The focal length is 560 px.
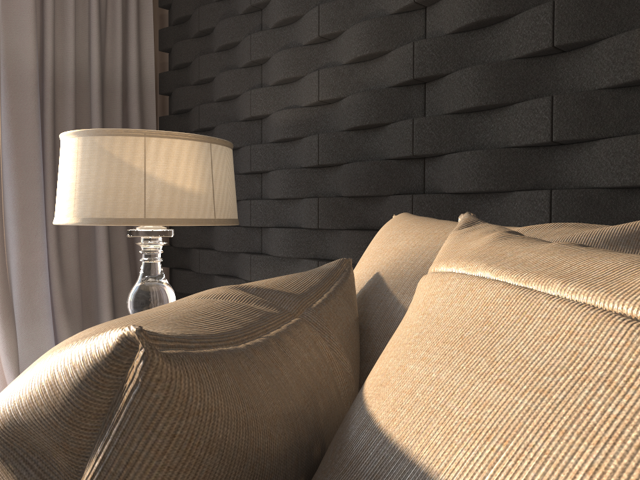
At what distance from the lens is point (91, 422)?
245 millimetres

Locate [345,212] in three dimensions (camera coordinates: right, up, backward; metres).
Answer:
(0.08, 0.08, -1.71)

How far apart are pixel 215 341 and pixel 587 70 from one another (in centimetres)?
108

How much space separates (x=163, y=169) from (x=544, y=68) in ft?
2.99

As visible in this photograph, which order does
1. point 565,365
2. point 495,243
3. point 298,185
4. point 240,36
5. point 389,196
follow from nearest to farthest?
1. point 565,365
2. point 495,243
3. point 389,196
4. point 298,185
5. point 240,36

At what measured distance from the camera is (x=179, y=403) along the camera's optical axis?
23cm

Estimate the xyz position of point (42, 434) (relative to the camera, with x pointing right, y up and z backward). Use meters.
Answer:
(-0.12, -0.08, -0.26)

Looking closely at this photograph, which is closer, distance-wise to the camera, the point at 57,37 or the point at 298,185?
the point at 298,185

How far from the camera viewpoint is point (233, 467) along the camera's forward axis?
10.5 inches

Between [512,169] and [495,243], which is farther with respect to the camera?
[512,169]

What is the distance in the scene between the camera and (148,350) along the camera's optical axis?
8.4 inches

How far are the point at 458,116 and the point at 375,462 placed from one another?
4.01ft

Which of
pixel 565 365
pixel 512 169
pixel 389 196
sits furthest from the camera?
pixel 389 196

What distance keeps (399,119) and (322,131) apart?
35 cm

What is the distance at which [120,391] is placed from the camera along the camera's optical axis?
0.77ft

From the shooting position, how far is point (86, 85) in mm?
2620

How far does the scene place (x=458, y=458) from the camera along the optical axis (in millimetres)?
228

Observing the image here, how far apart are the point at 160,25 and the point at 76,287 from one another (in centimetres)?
134

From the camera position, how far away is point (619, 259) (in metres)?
0.31

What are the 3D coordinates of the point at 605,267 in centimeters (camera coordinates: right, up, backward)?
(16, -2, -30)

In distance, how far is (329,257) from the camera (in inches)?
71.3

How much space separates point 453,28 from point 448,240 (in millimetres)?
1020

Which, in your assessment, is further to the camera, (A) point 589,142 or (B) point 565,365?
(A) point 589,142
